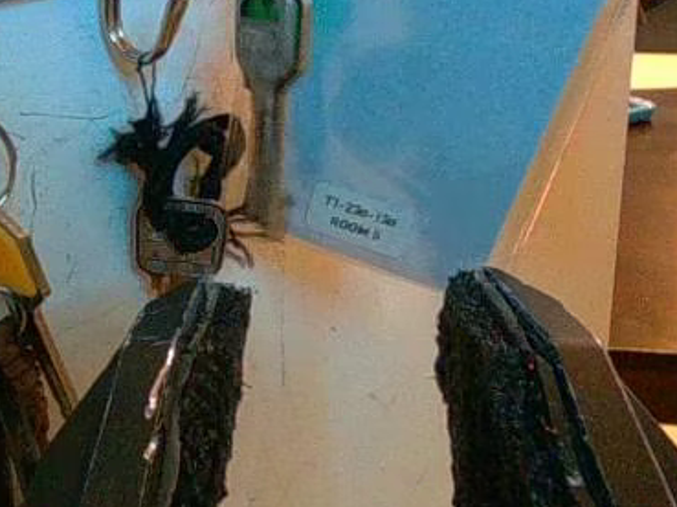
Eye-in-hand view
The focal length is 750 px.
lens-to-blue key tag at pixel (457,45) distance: 146 mm
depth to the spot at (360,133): 156 mm
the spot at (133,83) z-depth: 126 mm
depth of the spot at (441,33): 146 mm
